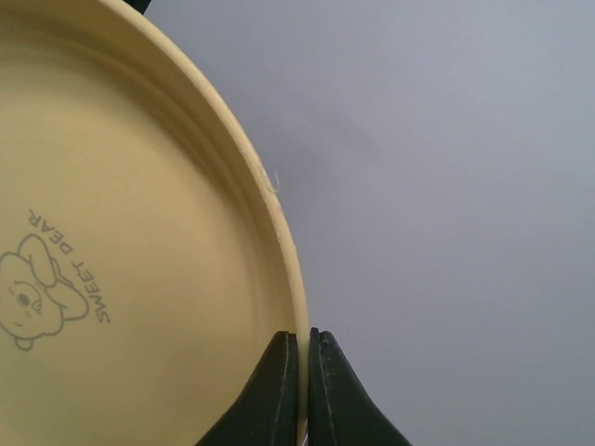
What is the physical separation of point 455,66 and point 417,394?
1.371 feet

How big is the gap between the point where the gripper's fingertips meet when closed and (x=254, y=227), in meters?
0.038

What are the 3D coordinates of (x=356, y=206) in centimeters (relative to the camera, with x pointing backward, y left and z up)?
(-48.8, -8.2, 2.2)

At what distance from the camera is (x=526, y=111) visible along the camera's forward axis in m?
0.408

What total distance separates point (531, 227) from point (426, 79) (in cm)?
21.5

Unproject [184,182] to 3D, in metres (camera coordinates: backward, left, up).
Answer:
(-0.116, 0.036, 0.013)

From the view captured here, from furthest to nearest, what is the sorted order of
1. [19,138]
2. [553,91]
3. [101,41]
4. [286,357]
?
[553,91]
[19,138]
[101,41]
[286,357]

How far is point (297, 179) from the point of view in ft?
1.694

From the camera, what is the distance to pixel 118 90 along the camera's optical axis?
0.112 metres

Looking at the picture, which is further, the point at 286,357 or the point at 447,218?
the point at 447,218

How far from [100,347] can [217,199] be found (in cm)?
7.2

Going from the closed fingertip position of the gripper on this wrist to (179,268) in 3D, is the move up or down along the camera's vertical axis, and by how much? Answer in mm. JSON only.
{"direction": "up", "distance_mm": 19}

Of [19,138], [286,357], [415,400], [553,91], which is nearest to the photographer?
[286,357]

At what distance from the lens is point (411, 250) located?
0.466 metres

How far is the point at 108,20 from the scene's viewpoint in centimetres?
9.3

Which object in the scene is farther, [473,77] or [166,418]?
[473,77]

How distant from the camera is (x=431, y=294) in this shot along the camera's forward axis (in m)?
0.461

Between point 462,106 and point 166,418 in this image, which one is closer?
point 166,418

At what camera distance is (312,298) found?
1.708ft

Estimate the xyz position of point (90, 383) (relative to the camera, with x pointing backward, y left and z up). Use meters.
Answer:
(-0.132, 0.076, -0.059)

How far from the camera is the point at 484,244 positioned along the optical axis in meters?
0.434

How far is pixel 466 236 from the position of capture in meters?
0.441

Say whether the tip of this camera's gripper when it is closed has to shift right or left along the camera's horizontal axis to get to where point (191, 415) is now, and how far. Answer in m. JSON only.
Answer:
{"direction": "left", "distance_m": 0.038}

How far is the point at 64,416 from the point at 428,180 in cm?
42.5

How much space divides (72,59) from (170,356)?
0.101 meters

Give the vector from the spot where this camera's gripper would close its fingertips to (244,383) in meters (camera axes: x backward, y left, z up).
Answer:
(-0.024, 0.019, -0.019)

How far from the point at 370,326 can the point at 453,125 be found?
0.916ft
